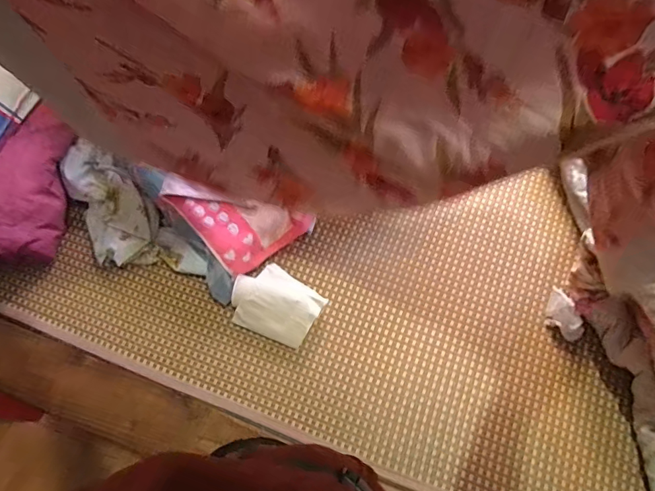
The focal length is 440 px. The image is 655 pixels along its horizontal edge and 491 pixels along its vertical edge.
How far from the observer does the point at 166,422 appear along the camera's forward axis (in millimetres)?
680

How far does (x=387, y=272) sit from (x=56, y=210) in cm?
61.4

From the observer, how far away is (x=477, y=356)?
0.720 metres

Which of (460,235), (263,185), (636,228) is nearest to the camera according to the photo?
(636,228)

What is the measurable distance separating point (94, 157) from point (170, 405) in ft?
1.574

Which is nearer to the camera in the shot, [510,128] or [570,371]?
[510,128]

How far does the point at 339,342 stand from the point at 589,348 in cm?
41.9

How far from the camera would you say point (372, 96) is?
16.86 inches

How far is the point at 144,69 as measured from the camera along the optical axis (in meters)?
0.478

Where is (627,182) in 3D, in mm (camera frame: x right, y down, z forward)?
(349, -71, 516)

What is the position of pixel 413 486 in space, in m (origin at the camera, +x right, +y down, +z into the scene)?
(0.132, 0.368, 0.638)

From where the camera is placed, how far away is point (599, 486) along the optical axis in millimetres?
625

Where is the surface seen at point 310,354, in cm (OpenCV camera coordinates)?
(-2.8, 18.9, 73.9)

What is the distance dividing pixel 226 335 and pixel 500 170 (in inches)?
20.87

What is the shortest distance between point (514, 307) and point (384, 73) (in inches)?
19.95

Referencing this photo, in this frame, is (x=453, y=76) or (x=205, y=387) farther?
(x=205, y=387)

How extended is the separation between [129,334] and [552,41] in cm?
74.6

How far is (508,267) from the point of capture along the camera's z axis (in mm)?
796

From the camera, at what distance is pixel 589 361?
0.706m

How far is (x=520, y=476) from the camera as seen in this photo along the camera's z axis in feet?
2.088

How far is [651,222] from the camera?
1.606 ft

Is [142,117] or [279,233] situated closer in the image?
[142,117]

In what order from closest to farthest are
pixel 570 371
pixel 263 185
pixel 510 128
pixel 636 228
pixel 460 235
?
pixel 510 128
pixel 636 228
pixel 263 185
pixel 570 371
pixel 460 235
